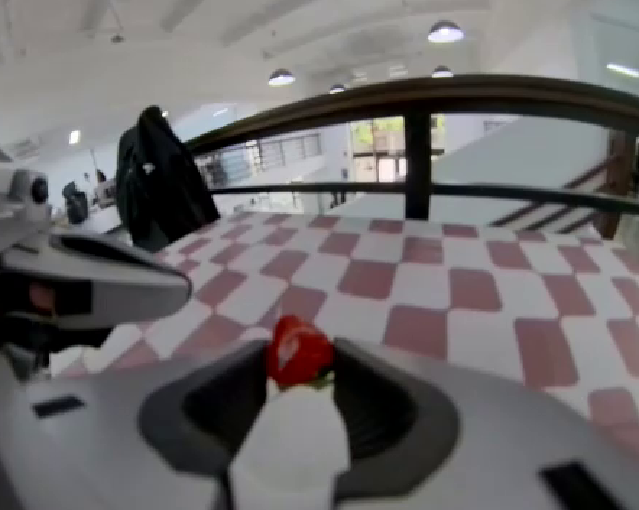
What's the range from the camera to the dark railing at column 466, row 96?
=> 31.7 cm
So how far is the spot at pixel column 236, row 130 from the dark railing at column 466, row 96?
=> 62.1 cm
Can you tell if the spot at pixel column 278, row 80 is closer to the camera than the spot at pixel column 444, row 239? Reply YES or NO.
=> NO
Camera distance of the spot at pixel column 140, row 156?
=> 46.2 cm
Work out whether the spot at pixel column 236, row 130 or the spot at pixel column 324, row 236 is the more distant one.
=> the spot at pixel column 236, row 130
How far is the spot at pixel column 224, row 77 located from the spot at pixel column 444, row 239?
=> 598.1 cm
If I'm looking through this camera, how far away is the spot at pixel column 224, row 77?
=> 389.9 cm
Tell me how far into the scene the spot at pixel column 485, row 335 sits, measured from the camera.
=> 19.3 cm
